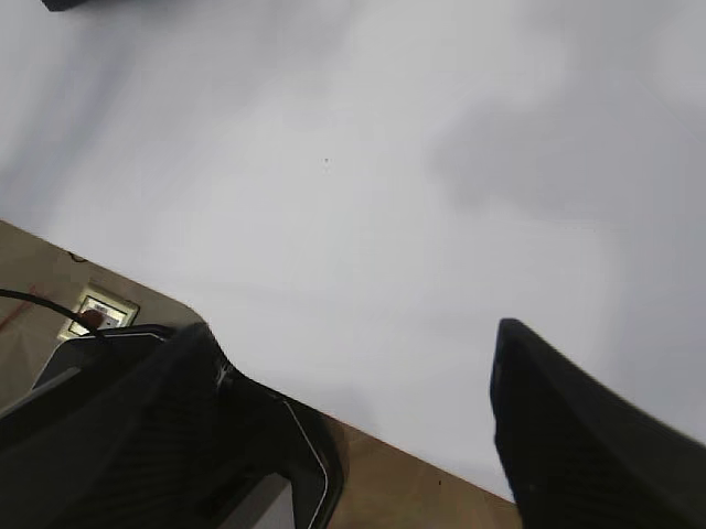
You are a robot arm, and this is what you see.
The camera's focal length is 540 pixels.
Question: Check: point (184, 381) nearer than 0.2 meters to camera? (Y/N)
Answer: Y

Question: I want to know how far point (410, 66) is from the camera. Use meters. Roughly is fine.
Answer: 0.40

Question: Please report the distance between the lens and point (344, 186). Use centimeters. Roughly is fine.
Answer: 38

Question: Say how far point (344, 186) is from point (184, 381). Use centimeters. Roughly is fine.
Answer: 29

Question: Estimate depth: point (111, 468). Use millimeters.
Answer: 73

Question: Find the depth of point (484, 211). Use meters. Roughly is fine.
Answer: 0.38

